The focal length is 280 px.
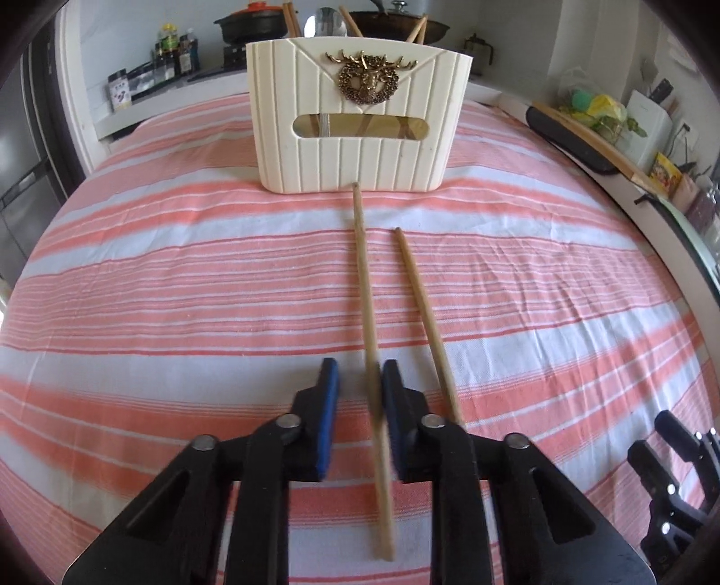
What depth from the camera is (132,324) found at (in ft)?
0.420

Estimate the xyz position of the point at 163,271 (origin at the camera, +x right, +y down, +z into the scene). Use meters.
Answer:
(-0.129, -0.017, 0.153)

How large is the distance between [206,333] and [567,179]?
0.481 metres

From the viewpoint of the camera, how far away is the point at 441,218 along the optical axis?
20.2 centimetres

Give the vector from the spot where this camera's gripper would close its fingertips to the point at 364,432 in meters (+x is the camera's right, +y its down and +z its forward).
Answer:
(0.003, 0.023, -0.021)

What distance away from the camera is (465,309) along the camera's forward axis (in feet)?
0.501

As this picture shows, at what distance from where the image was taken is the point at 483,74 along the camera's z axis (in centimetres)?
76.2

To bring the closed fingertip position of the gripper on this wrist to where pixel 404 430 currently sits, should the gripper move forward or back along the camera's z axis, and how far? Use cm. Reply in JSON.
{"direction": "back", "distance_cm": 5.6}

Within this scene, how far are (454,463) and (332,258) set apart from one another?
0.434ft

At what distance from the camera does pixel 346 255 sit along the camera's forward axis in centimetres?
16.9

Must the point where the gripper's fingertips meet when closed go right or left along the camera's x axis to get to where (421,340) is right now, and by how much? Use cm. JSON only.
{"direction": "right", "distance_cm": 3.3}

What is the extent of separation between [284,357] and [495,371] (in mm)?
108

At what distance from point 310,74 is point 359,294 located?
0.144 meters

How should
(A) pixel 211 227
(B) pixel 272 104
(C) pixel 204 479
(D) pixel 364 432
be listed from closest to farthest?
(C) pixel 204 479
(D) pixel 364 432
(B) pixel 272 104
(A) pixel 211 227

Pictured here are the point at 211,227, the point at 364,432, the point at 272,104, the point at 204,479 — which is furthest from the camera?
the point at 211,227

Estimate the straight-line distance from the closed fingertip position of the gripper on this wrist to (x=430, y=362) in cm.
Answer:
3.6

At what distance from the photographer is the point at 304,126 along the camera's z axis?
6.48 inches

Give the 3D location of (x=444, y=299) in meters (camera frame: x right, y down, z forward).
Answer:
(0.050, 0.001, 0.155)

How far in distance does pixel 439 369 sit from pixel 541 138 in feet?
1.955

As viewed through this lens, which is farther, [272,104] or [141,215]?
[141,215]

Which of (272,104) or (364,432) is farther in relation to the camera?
(272,104)

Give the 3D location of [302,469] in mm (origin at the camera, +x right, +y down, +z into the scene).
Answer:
(-15, 46, 64)

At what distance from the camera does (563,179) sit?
0.982 feet

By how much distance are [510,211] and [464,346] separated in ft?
0.517

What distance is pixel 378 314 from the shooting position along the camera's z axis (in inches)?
5.74

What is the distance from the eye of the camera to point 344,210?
0.643 ft

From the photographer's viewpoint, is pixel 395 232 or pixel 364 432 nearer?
pixel 364 432
